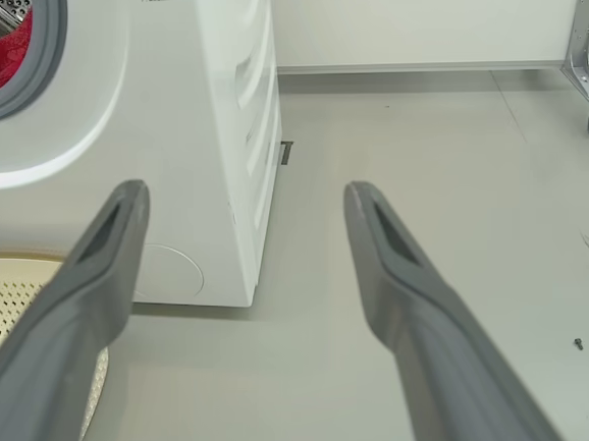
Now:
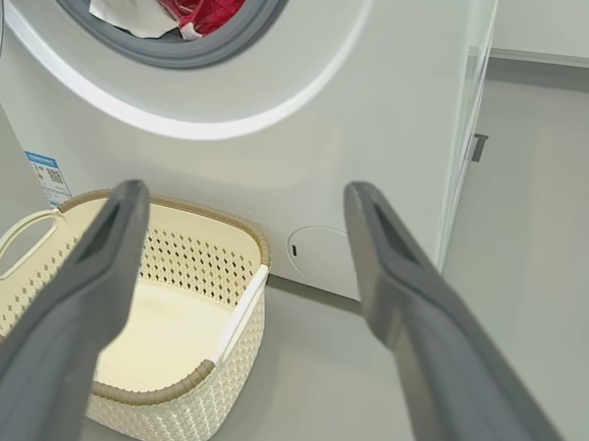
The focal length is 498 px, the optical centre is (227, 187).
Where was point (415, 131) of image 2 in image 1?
[192, 148]
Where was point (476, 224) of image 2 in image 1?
[289, 219]
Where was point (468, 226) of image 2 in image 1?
[283, 222]
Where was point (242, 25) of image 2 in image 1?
[27, 77]
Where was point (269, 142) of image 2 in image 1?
[77, 178]
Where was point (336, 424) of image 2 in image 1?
[184, 421]
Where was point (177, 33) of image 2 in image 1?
out of view
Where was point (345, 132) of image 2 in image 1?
[139, 159]
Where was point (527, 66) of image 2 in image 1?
[319, 78]
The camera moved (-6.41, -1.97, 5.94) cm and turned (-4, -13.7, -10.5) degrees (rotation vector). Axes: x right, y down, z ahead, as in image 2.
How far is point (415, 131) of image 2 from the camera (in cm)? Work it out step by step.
Match in image 1: (192, 148)
Lens distortion: small
Without the rotation = (192, 148) rotated by (4, 13.7, 10.5) degrees = (323, 117)
Disparity in x = 323 - 415 = -92 px
Pixels from centre = 323 - 227 = 96 px
Depth = (focal length · move right - pixels from centre · move ahead) / disparity = (498 · (-6.41) - 96 · 5.94) / (-92) = (-3192.18 - 570.24) / (-92) = -3762.42 / (-92) = 40.9 cm
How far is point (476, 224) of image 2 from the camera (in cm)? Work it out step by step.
Match in image 1: (289, 219)
Lens distortion: small
Without the rotation = (289, 219) rotated by (4, 13.7, 10.5) degrees = (411, 208)
Disparity in x = 411 - 476 = -65 px
Pixels from centre = 411 - 227 = 184 px
Depth = (focal length · move right - pixels from centre · move ahead) / disparity = (498 · (-6.41) - 184 · 5.94) / (-65) = (-3192.18 - 1092.96) / (-65) = -4285.14 / (-65) = 65.9 cm
